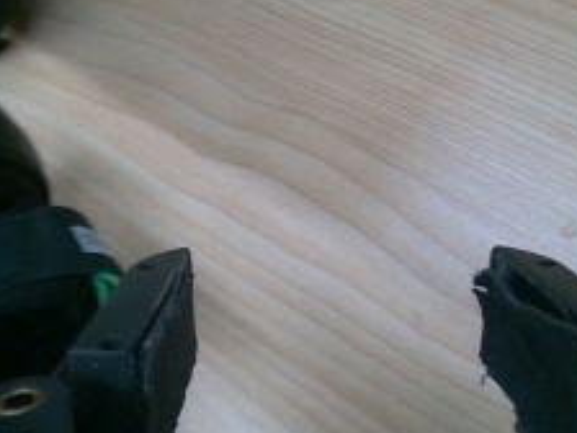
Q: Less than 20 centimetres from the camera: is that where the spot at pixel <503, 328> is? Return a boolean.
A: true
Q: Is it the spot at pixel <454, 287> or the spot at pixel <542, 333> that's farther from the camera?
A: the spot at pixel <454, 287>
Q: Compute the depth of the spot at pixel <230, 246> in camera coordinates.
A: ~18.7 centimetres
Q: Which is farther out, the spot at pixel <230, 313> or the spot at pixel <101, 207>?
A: the spot at pixel <101, 207>
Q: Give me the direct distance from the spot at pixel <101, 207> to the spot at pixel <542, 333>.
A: ~16.3 centimetres
